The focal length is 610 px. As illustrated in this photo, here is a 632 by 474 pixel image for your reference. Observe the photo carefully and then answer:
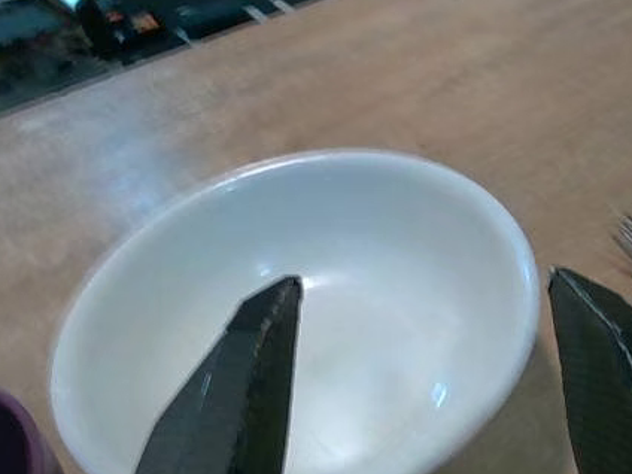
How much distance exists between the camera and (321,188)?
247mm

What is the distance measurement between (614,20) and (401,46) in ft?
0.514

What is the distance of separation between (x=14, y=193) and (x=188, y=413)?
0.369m

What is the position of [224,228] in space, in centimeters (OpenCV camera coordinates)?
(-3.6, -0.4, 24.8)

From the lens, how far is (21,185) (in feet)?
1.325

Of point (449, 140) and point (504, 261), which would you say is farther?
point (449, 140)

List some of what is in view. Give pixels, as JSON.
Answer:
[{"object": "white bowl", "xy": [354, 321]}]

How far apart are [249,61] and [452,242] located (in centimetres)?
32.9

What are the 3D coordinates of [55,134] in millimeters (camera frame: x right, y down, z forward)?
(-187, -74, 454)

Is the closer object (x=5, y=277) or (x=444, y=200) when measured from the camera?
(x=444, y=200)

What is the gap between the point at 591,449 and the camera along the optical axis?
8.4 centimetres

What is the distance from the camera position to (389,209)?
0.235 m

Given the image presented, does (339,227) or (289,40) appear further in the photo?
(289,40)

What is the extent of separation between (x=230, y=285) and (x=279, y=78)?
0.249 m

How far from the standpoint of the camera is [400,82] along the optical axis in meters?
0.406

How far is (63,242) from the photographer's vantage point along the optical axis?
33.9 cm

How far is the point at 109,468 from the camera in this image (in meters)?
0.166

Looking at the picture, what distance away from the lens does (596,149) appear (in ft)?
0.988
